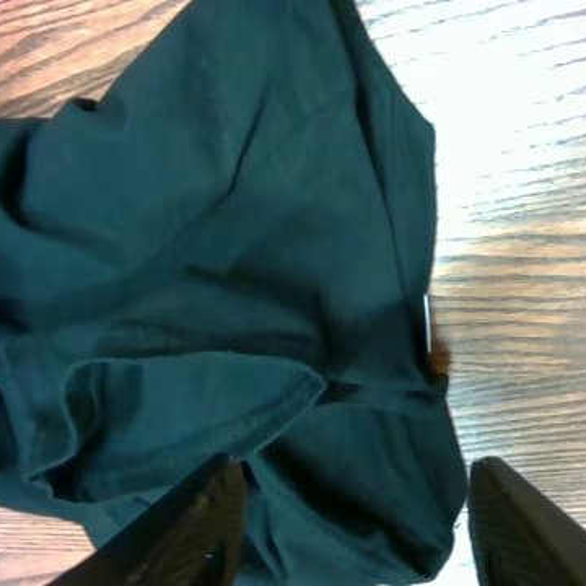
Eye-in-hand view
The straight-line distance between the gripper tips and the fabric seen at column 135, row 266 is 18.9 cm.
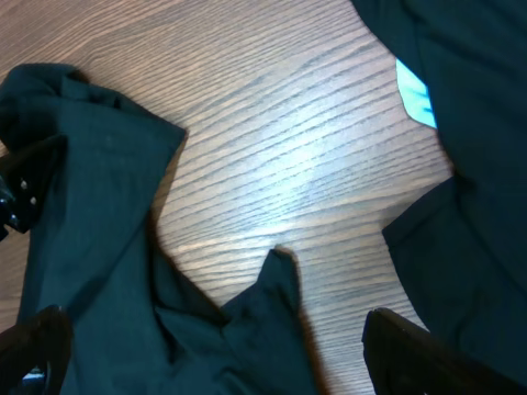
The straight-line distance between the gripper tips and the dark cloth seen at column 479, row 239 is 24.0 cm.
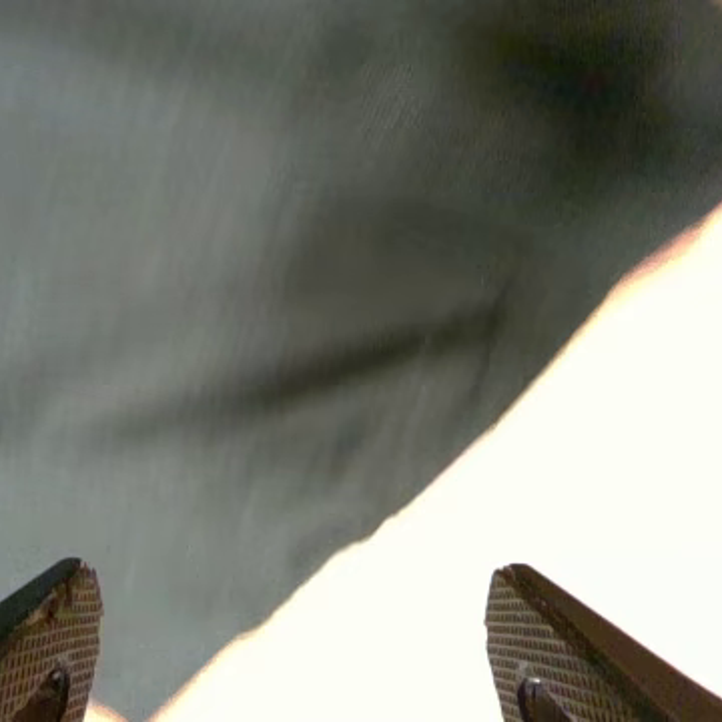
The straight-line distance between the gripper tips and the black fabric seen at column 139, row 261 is 11.5 cm.
